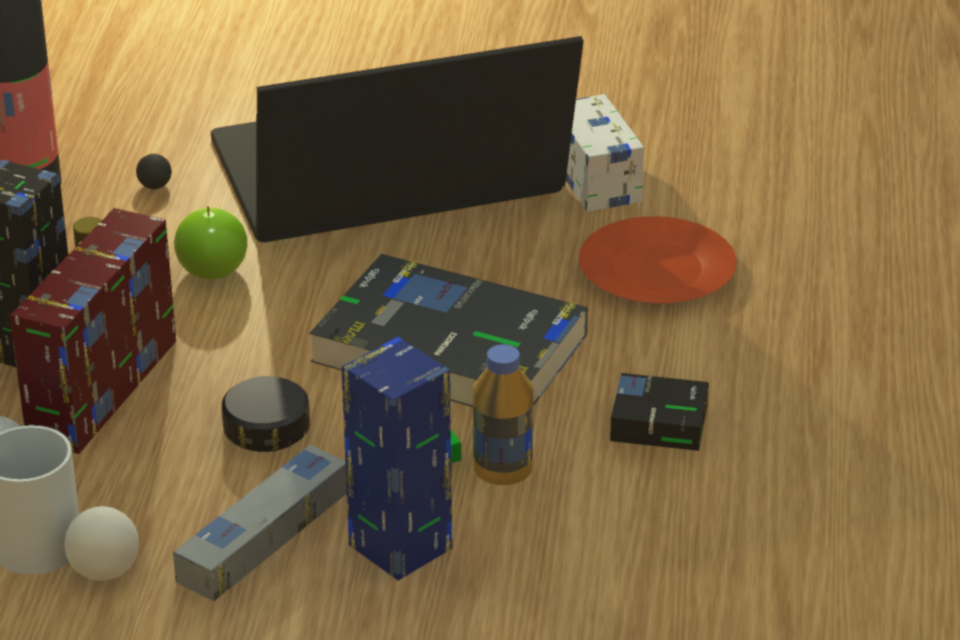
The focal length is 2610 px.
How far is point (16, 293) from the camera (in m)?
2.579
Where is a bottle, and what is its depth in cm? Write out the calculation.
Location: (503, 419)
Edge pixels: (473, 415), (532, 415)
Size in pixels = 532 − 473 = 59 px
Physical size ≈ 5.5 cm
Depth = focal length × physical size ÷ size in pixels = 2610 × 5.5 ÷ 59 = 243.3 cm
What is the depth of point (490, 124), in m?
2.796
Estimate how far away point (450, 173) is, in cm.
283.3
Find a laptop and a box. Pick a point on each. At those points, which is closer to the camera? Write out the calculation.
Laptop: at (404, 140), depth ≈ 277.4 cm
Box: at (260, 523), depth ≈ 237.5 cm
Depths: 237.5 < 277.4
Closer to the camera: box
